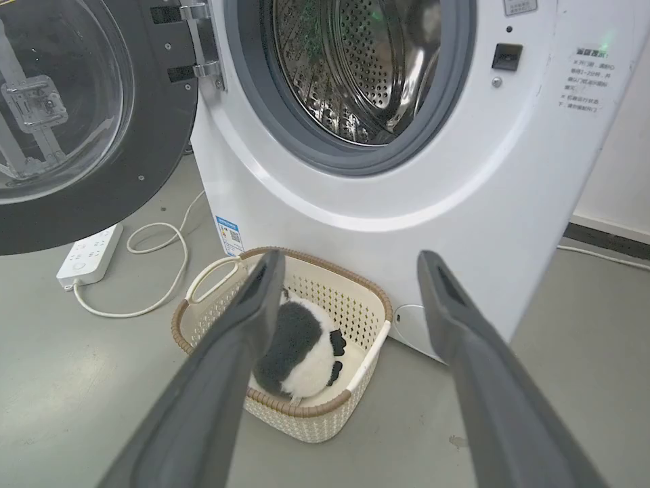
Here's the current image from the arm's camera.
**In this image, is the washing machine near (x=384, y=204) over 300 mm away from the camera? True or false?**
true

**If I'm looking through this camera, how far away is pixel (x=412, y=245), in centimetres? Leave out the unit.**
44.4

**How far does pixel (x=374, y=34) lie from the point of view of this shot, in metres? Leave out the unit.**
0.687

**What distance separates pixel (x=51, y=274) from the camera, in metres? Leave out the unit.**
0.839

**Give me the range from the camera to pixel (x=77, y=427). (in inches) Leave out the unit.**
21.0

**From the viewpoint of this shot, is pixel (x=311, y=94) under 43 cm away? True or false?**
false

